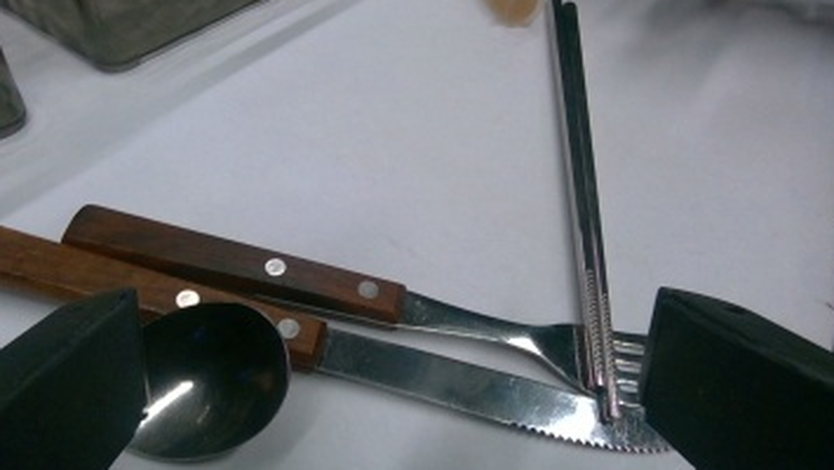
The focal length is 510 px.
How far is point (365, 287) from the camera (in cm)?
14.3
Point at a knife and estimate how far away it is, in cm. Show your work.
Position in the image: (10, 259)
Edges: (307, 369), (320, 321)
Size in pixels = √((320 - 307)² + (369 - 321)²) = 50 px
True size ≈ 1.3 cm
Distance = focal length · true size / size in pixels = 510 · 1.3 / 50 = 13.3 cm
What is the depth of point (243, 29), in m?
0.232
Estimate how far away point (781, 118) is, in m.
0.243
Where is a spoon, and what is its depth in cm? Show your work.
Position in the image: (214, 348)
Edges: (209, 304), (209, 457)
Size in pixels = 457 - 304 = 153 px
True size ≈ 3.5 cm
Distance = focal length · true size / size in pixels = 510 · 3.5 / 153 = 11.7 cm
